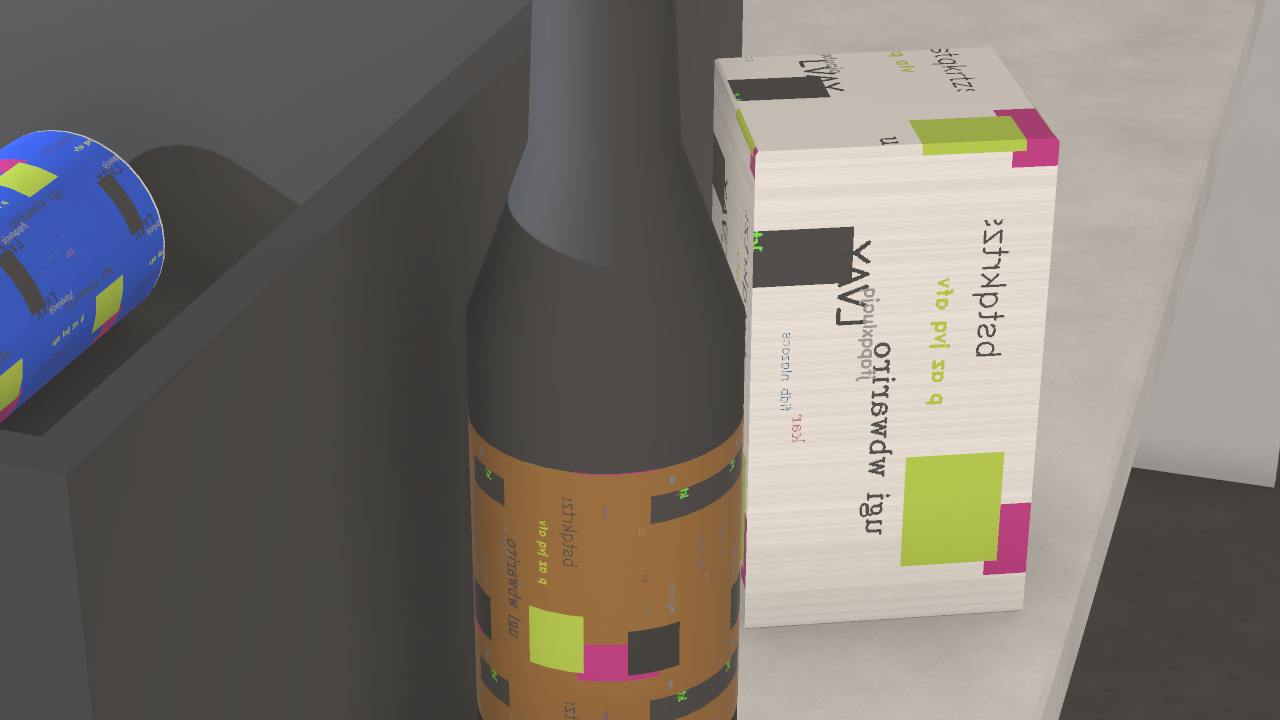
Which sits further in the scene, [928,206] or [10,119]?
[10,119]

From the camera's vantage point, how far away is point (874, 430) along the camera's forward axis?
2.233ft

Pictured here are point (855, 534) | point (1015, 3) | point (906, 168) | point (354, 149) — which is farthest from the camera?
point (1015, 3)

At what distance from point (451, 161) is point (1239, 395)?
5.643 ft

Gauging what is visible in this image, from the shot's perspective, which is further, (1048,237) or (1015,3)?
(1015,3)

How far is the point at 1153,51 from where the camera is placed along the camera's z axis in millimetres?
1106

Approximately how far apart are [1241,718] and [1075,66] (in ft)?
3.149

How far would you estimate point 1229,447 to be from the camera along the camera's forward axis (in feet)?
7.324

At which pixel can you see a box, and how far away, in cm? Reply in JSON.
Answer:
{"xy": [885, 328], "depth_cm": 66.8}

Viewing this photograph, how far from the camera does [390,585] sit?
1.908ft

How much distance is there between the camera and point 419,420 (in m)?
0.584

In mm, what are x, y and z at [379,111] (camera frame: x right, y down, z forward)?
(-83, -79, 838)

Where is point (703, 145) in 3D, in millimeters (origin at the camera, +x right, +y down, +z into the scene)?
(19, -63, 774)

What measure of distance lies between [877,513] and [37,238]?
0.272 metres

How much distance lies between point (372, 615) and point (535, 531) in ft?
0.147

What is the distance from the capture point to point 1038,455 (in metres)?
0.791

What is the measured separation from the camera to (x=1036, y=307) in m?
0.670

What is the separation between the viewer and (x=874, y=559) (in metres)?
0.699
